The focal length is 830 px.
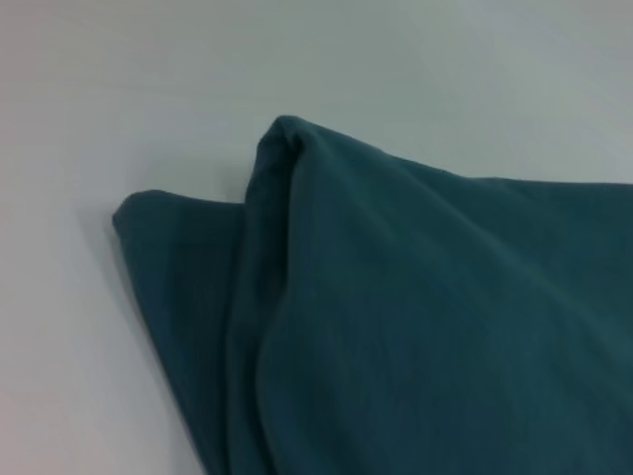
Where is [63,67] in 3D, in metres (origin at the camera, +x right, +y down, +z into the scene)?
(-0.110, -0.074, 0.363)

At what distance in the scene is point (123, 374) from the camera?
25.0 cm

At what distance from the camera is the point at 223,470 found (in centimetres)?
23.5

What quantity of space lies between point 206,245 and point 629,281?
204mm

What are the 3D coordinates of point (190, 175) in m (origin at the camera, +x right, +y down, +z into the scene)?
(-0.051, -0.025, 0.336)

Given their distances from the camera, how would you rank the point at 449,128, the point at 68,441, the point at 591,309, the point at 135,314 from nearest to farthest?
the point at 68,441, the point at 135,314, the point at 591,309, the point at 449,128

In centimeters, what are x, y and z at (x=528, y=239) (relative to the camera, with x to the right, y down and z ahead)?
(9.7, 0.1, 38.3)

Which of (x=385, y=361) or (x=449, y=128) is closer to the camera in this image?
(x=385, y=361)

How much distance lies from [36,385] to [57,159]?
10.8 cm

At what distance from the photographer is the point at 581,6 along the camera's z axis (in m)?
0.713

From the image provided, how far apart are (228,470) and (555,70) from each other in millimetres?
426

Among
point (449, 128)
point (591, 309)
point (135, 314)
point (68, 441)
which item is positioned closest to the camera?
point (68, 441)

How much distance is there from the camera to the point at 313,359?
249 mm

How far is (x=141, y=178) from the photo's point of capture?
324 millimetres

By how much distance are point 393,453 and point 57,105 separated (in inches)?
7.96

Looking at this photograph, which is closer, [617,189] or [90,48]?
[90,48]

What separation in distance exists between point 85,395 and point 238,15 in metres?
0.279

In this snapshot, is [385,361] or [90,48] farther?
[90,48]

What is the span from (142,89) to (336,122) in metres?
0.096

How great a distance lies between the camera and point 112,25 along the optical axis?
40.5 centimetres

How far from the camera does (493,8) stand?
0.623m

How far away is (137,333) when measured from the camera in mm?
265

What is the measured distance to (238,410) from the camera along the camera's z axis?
0.246m
